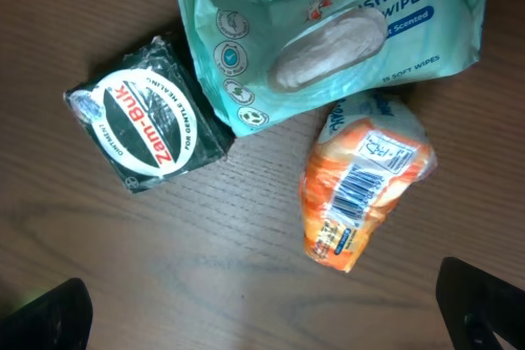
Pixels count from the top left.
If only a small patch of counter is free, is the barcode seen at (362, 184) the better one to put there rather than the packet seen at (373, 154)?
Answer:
yes
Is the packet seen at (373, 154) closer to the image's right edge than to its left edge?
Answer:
yes
